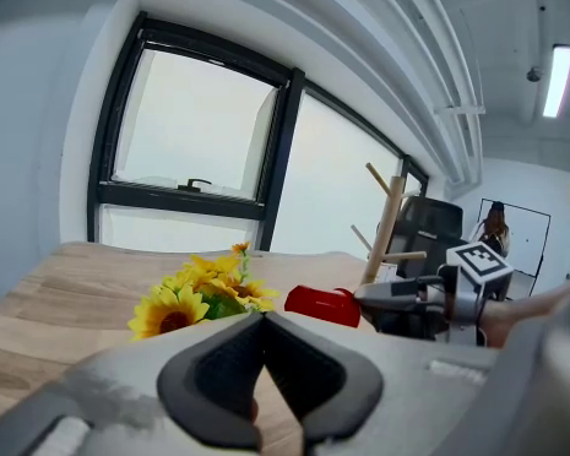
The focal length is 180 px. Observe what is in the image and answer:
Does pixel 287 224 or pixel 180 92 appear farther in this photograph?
pixel 287 224

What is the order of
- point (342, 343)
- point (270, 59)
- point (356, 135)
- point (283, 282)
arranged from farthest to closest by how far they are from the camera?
1. point (356, 135)
2. point (270, 59)
3. point (283, 282)
4. point (342, 343)

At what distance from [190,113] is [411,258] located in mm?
1042

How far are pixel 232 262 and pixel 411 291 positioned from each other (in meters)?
0.234

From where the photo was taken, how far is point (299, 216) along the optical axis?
129.6 centimetres

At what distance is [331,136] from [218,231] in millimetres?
1046

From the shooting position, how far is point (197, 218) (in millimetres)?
911

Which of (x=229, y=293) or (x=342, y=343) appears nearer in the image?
(x=342, y=343)

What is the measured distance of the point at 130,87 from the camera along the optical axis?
1.781 feet

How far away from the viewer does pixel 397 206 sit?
0.267 m

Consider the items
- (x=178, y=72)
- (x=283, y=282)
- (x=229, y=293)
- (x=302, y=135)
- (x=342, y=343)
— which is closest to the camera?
(x=342, y=343)

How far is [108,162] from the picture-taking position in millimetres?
565

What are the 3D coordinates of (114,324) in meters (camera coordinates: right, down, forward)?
(-0.297, 0.181, 0.229)

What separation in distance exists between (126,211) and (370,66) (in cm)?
165.3

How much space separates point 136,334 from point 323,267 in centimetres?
75.0

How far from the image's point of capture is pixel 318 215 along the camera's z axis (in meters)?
1.389

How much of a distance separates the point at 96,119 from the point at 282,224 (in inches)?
45.61

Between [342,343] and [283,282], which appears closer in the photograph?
[342,343]

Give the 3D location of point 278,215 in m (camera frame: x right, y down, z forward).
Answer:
(-0.038, -0.083, 1.197)

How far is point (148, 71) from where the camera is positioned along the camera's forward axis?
0.578 meters

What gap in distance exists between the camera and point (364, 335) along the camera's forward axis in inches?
2.88

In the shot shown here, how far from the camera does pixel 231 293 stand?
0.669ft

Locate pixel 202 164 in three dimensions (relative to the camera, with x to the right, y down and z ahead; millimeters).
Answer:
(-430, -337, 884)
